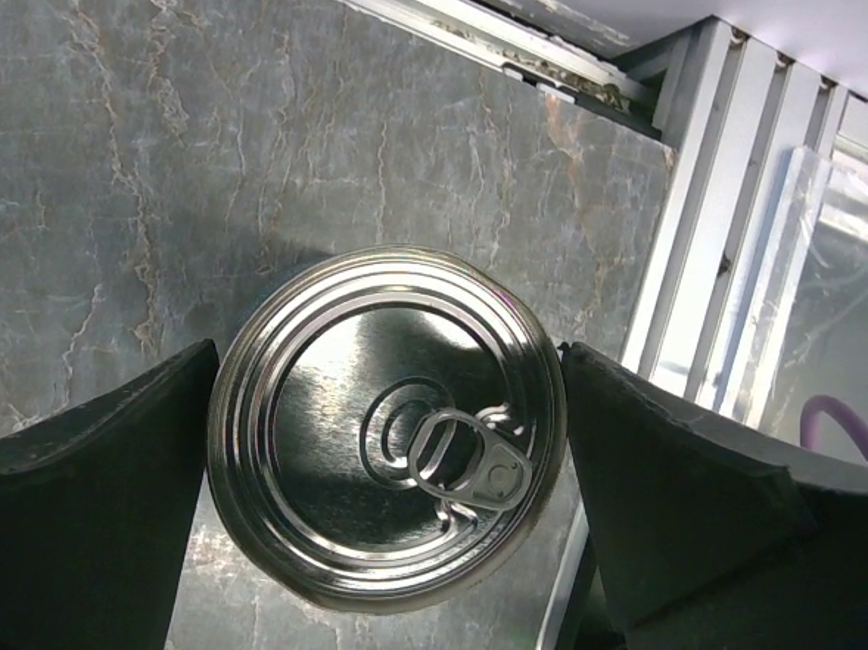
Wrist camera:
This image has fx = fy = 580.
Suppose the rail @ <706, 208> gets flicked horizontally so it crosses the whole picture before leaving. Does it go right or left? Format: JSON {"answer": "left"}
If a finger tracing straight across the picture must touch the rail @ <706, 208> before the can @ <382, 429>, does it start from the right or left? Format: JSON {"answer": "right"}
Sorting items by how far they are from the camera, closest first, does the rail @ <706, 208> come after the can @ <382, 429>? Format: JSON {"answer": "yes"}
